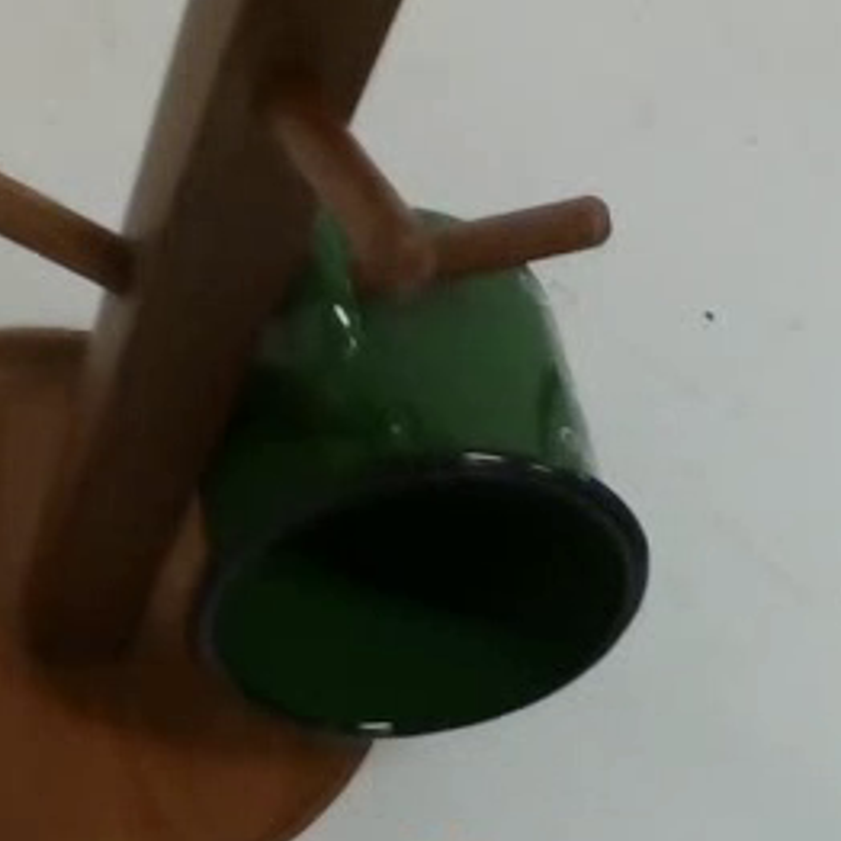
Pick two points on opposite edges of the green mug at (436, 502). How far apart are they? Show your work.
True span ≈ 8.5 cm
Edge pixels: (220, 446), (645, 557)
Span in pixels = √((645 - 220)² + (557 - 446)²) = 439 px
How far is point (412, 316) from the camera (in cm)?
36.5
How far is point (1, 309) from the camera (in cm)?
49.1
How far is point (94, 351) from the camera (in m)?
0.362
